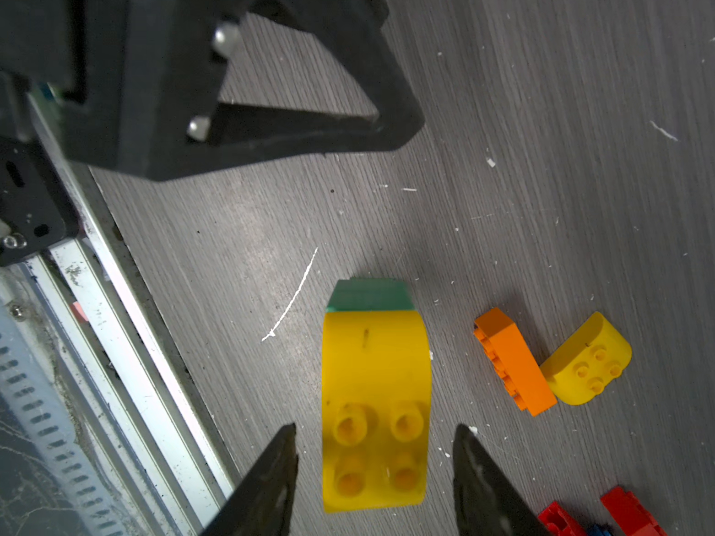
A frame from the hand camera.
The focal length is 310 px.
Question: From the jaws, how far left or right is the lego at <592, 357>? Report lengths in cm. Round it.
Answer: Right: 14 cm

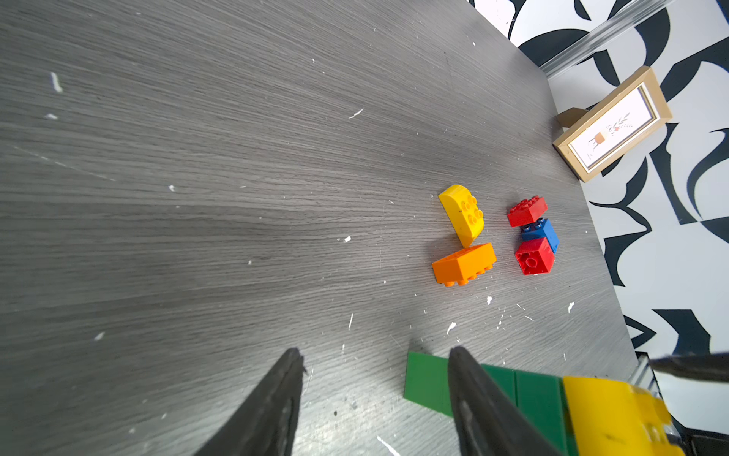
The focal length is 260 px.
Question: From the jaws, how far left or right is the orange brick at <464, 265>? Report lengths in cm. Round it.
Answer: Right: 8 cm

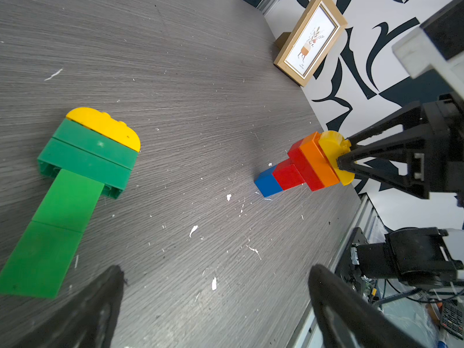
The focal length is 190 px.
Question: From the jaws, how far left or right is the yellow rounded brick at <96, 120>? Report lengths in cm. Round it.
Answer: Left: 10 cm

